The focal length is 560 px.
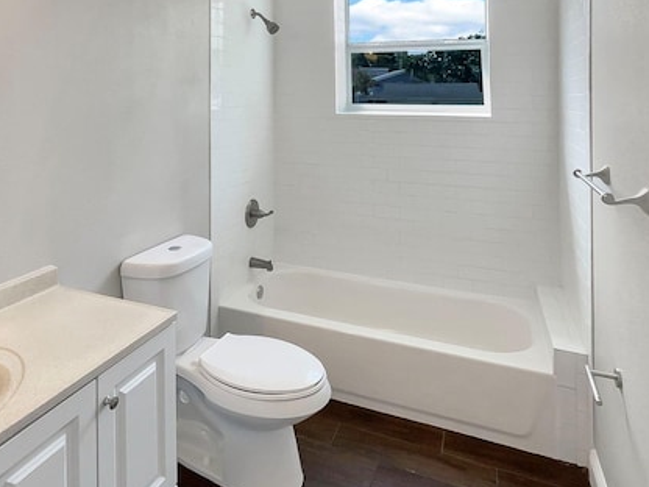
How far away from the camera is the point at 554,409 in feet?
7.80

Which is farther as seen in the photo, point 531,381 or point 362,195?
point 362,195

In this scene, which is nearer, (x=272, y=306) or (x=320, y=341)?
(x=320, y=341)

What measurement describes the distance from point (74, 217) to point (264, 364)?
833mm

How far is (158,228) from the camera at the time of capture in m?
2.21

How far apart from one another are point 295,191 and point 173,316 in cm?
207

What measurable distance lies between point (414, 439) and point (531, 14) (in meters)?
2.12

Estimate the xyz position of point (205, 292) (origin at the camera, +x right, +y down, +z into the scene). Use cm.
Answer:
(-48, 20, 222)

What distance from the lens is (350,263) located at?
3.46m

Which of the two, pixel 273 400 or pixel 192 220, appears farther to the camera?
pixel 192 220

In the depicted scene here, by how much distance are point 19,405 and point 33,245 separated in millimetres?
710

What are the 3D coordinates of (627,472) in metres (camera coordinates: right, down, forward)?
(0.83, 0.63, 1.68)

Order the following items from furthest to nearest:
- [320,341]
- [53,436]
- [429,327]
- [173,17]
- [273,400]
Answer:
[429,327] → [320,341] → [173,17] → [273,400] → [53,436]

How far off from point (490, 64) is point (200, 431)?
2.30m

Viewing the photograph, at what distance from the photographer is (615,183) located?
1.73 meters

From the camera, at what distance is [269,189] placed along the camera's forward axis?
3429mm

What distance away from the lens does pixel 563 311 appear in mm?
2741

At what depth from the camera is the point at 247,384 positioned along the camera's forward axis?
1.88m

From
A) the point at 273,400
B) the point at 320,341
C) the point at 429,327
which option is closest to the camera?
the point at 273,400

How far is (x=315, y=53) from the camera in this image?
331cm

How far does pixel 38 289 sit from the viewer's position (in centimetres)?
159

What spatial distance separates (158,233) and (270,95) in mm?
1463

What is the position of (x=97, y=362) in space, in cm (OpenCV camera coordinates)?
(-50, 26, 119)
